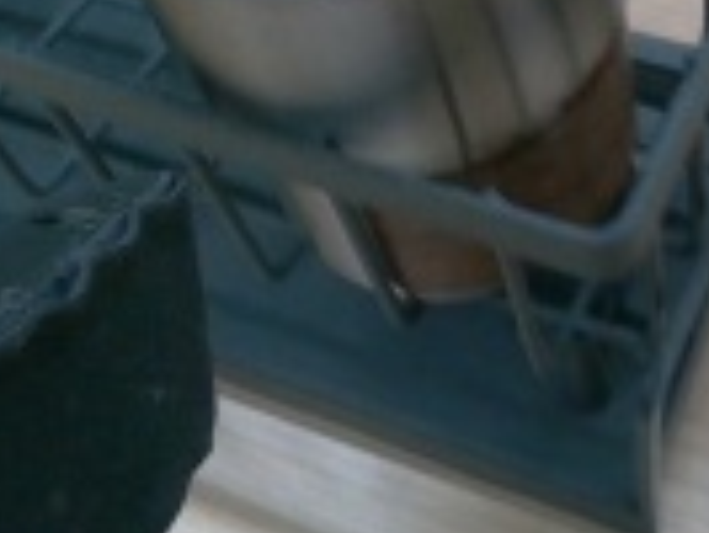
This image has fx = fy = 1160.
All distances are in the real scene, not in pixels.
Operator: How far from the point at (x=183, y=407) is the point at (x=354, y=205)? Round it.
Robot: Approximately 9 centimeters.
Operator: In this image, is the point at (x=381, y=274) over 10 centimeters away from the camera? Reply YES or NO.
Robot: YES.
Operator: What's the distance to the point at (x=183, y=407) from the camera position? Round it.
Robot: Approximately 9 centimeters.
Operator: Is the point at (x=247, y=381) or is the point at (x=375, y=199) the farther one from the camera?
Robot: The point at (x=247, y=381).
